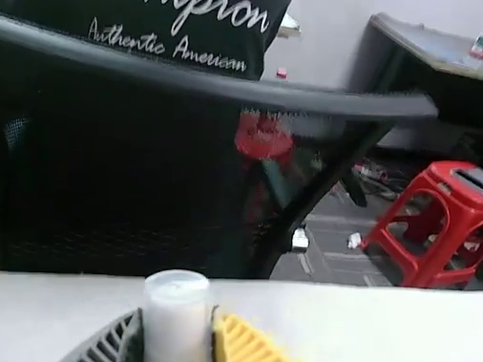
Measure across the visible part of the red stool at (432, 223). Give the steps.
Actual size ~ 40.1 cm
Edges: (403, 191), (475, 270)
Size in the image = sqrt((475 - 403)**2 + (270 - 191)**2) = 107 px
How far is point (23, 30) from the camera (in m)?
0.343
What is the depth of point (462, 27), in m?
2.012
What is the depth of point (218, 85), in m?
0.347
